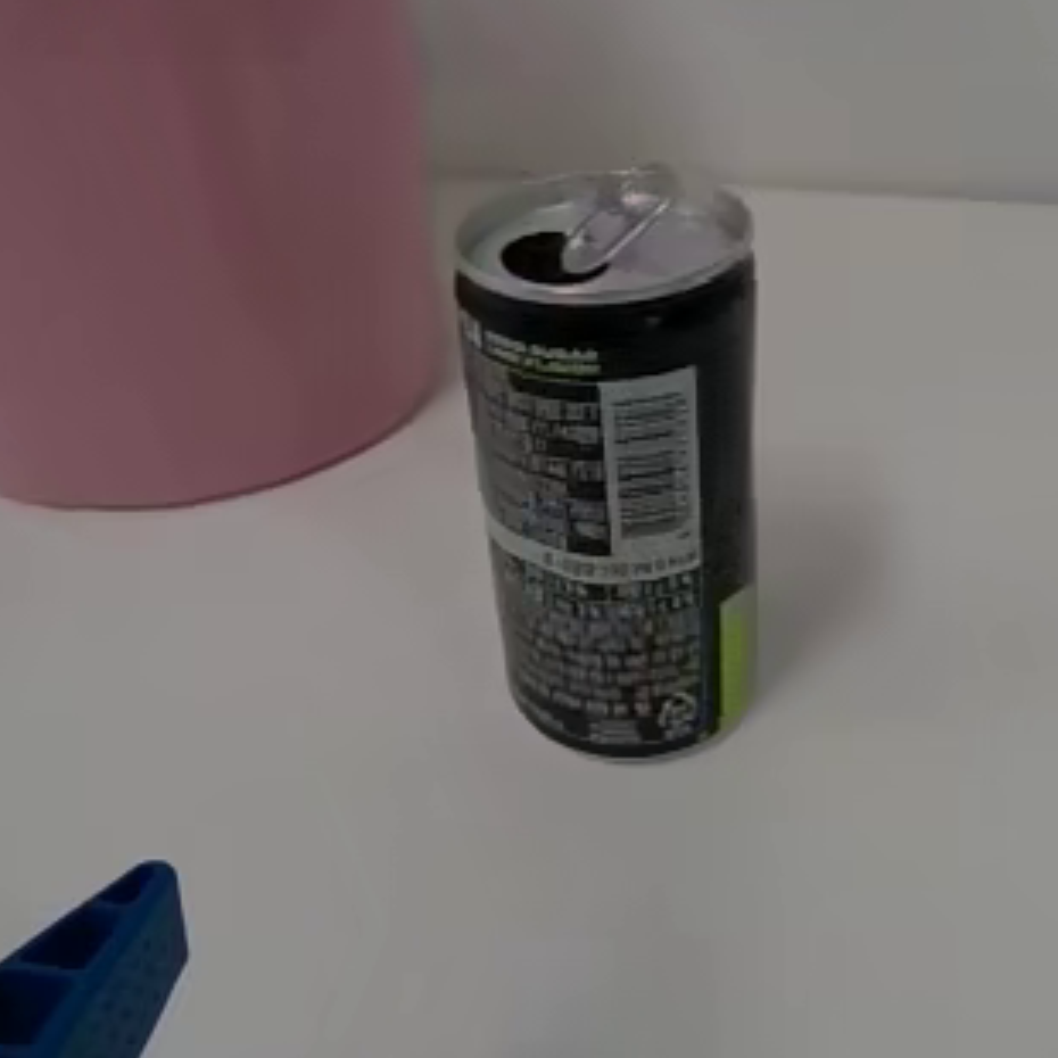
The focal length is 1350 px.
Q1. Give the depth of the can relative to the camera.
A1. 22.6 centimetres

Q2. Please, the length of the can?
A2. 11.1 centimetres

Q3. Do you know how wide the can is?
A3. 4.9 centimetres

